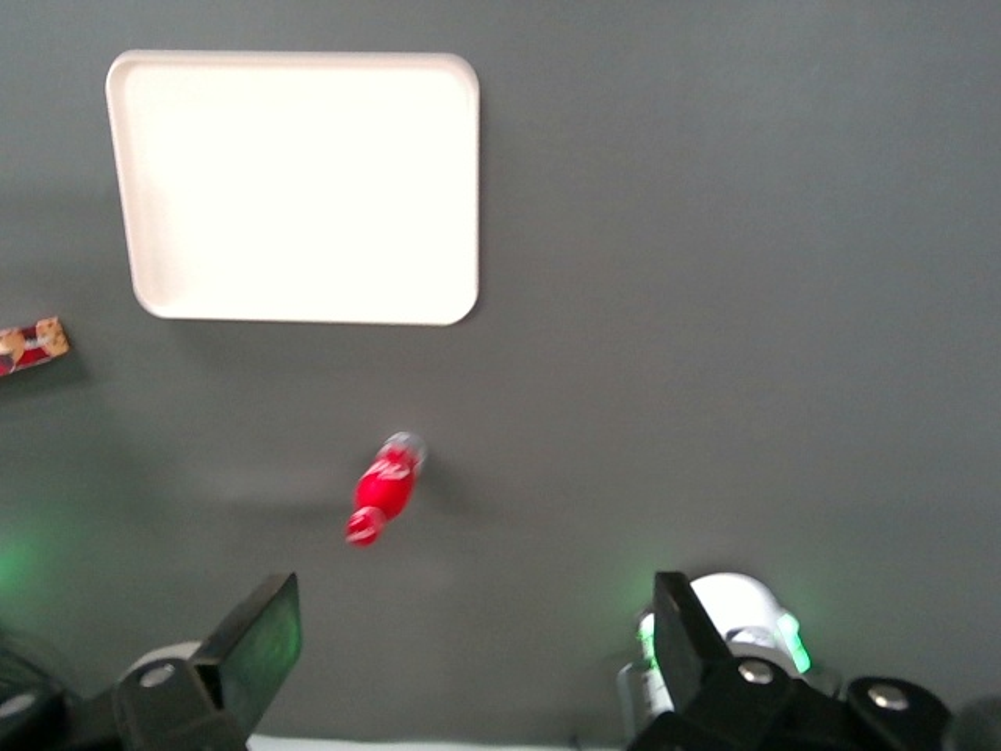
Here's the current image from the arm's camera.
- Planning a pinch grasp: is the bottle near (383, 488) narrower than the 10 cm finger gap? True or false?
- True.
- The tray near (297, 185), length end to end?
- About 37.6 cm.
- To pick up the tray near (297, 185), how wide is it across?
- About 26.9 cm.
